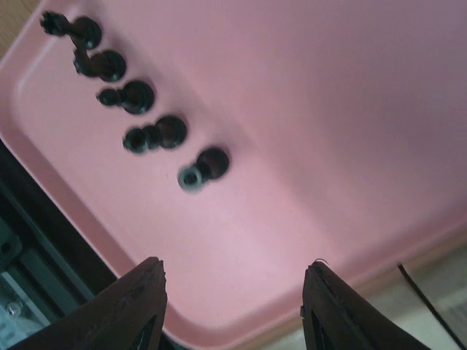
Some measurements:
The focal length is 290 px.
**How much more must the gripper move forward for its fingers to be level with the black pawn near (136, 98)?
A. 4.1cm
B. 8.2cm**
B. 8.2cm

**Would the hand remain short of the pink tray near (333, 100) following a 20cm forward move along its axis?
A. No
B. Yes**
A. No

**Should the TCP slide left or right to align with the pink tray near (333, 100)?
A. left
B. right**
B. right

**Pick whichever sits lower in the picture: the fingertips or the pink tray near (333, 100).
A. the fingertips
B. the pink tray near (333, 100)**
A. the fingertips

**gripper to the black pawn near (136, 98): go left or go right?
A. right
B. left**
B. left

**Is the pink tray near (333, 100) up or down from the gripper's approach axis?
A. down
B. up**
B. up

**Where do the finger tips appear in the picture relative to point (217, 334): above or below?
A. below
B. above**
B. above

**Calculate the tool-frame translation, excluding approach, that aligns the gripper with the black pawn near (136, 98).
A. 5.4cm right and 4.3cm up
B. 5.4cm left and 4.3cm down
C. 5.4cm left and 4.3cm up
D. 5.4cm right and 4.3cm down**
C. 5.4cm left and 4.3cm up

